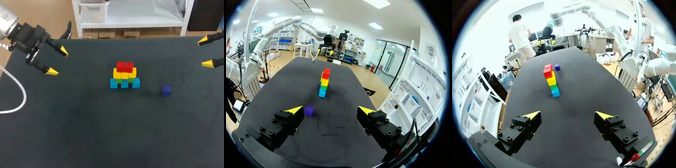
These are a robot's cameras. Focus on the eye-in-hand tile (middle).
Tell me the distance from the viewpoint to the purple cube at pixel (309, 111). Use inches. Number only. 9.7
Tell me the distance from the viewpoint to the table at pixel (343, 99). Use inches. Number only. 15.2
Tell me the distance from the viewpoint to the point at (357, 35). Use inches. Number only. 151.3
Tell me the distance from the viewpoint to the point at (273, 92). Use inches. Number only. 11.0
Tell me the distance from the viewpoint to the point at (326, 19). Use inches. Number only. 128.0
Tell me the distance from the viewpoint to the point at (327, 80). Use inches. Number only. 13.6
